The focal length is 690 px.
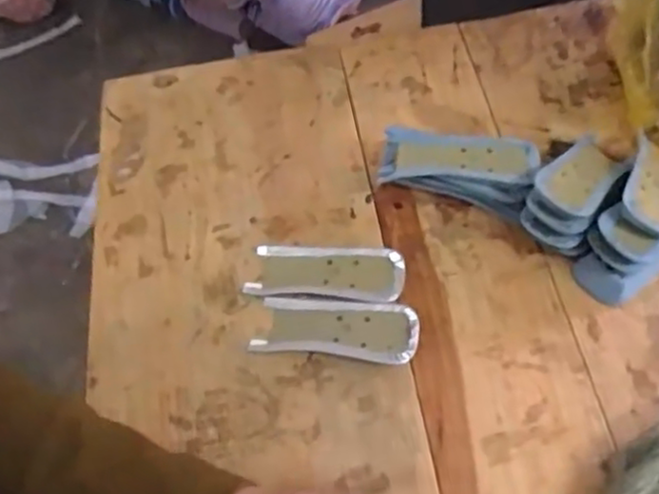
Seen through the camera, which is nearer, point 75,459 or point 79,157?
point 75,459

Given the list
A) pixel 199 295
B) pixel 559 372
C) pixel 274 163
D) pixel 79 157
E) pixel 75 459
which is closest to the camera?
pixel 75 459

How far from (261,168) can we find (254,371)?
0.605 ft

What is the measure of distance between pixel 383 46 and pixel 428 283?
0.274 metres

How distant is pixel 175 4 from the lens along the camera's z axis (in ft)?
5.534

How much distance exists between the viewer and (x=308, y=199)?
0.577 metres

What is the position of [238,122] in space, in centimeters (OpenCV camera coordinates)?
(-8.3, -11.4, 62.7)

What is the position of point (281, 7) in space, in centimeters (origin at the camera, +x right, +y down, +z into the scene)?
(-11.1, -54.9, 157.9)

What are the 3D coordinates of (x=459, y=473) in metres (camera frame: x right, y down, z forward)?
(0.085, 0.148, 0.451)

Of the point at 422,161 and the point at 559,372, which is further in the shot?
the point at 422,161

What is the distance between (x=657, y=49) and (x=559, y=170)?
11.2cm

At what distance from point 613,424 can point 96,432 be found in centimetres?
33.0

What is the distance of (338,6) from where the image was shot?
1.619 meters

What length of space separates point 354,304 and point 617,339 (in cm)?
19.0

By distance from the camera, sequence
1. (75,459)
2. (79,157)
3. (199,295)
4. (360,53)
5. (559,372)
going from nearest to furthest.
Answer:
1. (75,459)
2. (559,372)
3. (199,295)
4. (360,53)
5. (79,157)

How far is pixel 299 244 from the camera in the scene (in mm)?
547

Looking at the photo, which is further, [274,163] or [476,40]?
[476,40]

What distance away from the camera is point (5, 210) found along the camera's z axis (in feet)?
4.838

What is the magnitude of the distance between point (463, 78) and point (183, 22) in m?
1.251

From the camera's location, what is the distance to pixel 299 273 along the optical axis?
53.3 cm

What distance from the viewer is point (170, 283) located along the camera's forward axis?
0.543 metres

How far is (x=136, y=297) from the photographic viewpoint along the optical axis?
538mm

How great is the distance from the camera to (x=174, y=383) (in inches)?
19.60
